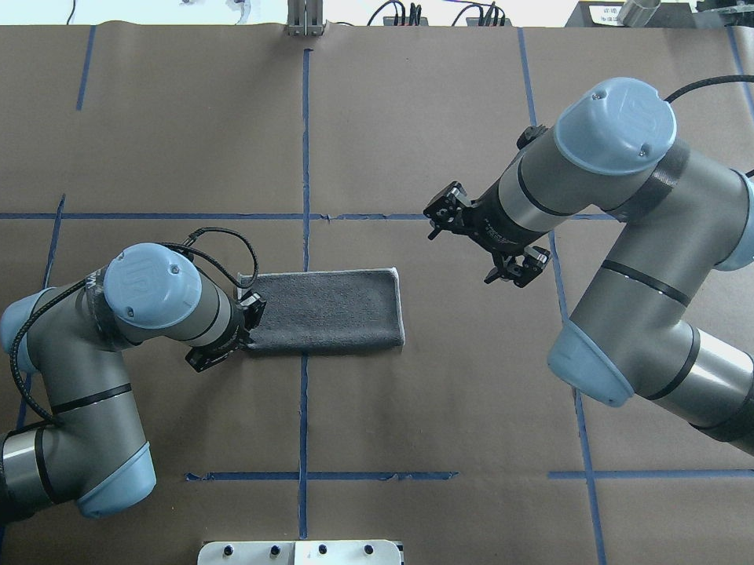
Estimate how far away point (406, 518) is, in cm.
73.7
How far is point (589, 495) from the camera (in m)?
0.75
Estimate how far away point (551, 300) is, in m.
0.85
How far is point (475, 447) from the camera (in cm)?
77.0
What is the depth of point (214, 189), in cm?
91.7
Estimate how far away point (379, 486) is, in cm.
75.3
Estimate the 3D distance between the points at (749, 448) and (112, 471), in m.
0.55
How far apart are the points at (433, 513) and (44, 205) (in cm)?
76.2
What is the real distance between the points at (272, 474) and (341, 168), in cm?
50.1
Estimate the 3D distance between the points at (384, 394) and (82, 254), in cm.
51.6
